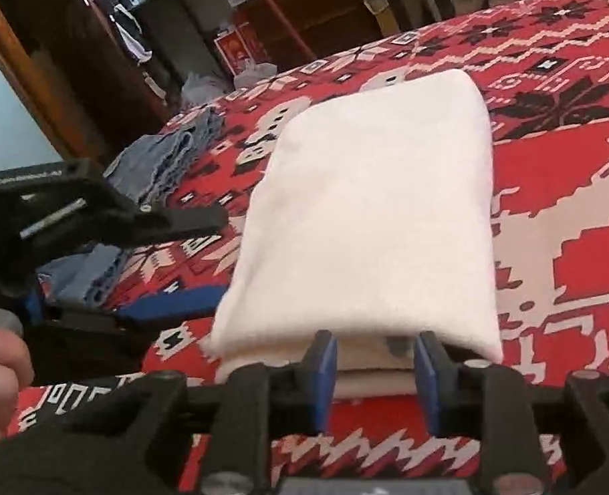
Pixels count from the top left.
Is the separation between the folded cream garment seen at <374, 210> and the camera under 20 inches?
yes
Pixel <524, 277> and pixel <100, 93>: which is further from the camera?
Looks like pixel <100, 93>.
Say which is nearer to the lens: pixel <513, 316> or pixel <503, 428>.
Should be pixel <503, 428>.
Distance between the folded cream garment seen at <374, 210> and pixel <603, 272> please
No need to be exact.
approx 4 inches
